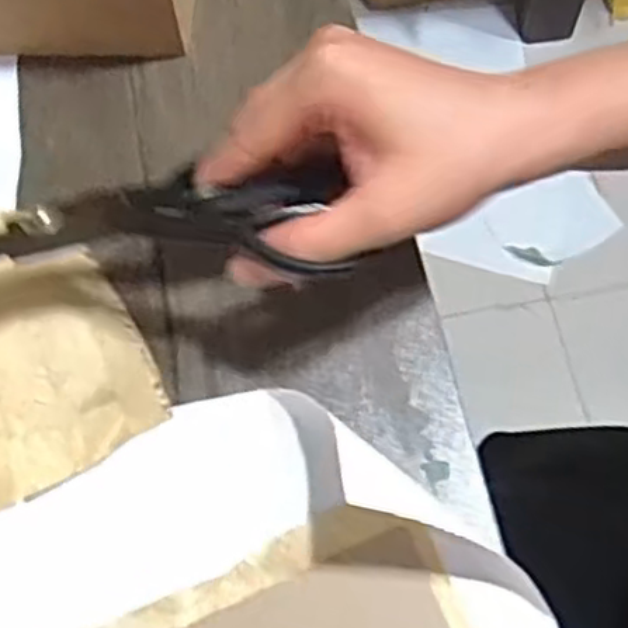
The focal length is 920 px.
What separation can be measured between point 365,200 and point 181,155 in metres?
0.134

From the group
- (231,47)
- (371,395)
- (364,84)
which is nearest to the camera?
(364,84)

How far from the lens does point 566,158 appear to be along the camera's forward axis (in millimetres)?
348

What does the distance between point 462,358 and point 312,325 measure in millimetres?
1023

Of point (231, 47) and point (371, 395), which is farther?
point (231, 47)

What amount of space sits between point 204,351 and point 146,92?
0.137m

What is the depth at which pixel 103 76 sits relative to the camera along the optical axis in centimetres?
45.1

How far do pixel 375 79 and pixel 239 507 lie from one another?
18.2 centimetres

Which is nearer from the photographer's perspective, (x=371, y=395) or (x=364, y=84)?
(x=364, y=84)

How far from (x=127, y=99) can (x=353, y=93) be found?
16.6 cm

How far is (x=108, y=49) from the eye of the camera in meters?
0.455

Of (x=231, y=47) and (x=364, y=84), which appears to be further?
(x=231, y=47)

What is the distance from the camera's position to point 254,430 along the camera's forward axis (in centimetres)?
39.3

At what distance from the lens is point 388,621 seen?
363mm

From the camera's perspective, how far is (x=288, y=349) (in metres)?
0.401

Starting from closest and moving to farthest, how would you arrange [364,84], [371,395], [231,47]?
[364,84]
[371,395]
[231,47]

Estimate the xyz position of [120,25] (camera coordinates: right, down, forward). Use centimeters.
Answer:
(-9.7, -14.4, 44.4)

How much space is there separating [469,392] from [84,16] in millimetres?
1063

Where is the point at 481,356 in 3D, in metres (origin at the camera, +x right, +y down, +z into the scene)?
(0.249, 0.056, 1.409)

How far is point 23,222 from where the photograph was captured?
35.2 centimetres

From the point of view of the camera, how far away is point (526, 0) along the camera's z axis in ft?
4.333

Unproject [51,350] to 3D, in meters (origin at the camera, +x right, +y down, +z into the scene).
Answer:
(-0.108, 0.013, 0.386)

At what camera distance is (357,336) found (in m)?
0.399
